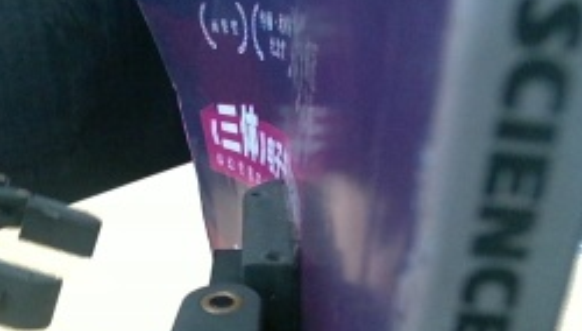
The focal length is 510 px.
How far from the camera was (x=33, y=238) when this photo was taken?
0.267 meters

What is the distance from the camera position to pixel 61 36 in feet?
4.011

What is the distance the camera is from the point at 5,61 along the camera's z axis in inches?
45.07

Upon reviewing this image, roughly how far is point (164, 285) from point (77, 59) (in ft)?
3.329

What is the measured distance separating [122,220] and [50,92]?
0.841 meters

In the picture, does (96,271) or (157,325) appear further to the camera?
(96,271)

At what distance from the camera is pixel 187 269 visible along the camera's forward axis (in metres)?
0.450

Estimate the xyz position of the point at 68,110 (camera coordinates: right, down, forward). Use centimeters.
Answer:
(-57.5, -14.1, 128.5)

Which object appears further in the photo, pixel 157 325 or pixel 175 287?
pixel 175 287

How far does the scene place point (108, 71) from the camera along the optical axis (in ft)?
4.391

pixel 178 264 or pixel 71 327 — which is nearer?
pixel 71 327

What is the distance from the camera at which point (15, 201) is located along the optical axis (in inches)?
10.16

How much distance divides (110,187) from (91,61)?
36.6 centimetres

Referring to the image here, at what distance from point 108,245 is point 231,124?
380 mm

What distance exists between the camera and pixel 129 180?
149.1 cm

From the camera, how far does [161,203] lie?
0.583m

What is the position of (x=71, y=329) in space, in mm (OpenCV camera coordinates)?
(-169, 126, 373)

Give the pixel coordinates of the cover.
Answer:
(378, 87)
